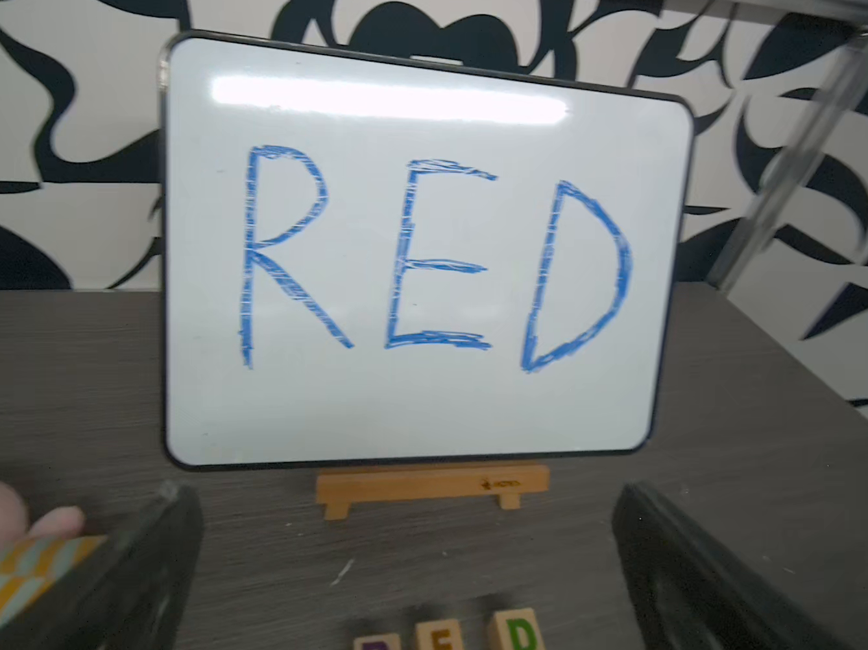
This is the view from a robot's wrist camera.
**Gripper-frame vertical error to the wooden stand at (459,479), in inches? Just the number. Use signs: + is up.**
-9.0

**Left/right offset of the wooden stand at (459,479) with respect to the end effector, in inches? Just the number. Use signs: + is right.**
2.0

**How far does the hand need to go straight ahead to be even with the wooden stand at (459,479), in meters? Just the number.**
0.185

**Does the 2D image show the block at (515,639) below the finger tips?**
yes

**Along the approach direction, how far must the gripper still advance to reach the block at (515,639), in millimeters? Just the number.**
96

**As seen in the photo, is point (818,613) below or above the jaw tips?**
below

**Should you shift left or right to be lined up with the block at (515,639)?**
right

